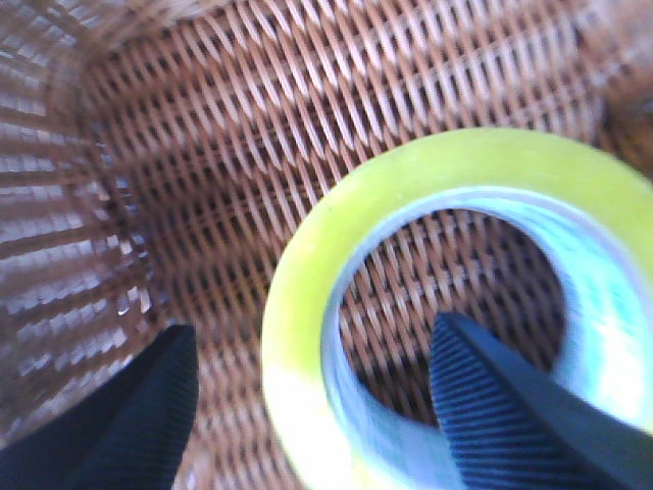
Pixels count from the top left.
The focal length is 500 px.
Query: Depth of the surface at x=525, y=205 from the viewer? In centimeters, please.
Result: 13.6
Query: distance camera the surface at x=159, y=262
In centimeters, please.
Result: 19.0
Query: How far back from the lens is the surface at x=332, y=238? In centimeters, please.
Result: 13.5
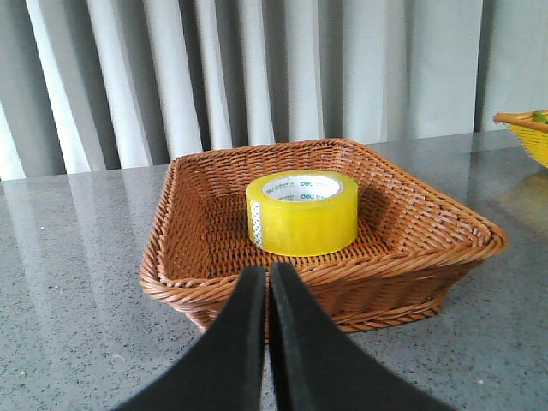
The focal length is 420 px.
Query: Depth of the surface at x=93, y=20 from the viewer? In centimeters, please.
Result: 66.7
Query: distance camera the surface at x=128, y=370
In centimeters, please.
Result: 27.4
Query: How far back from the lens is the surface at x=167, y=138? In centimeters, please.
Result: 76.1
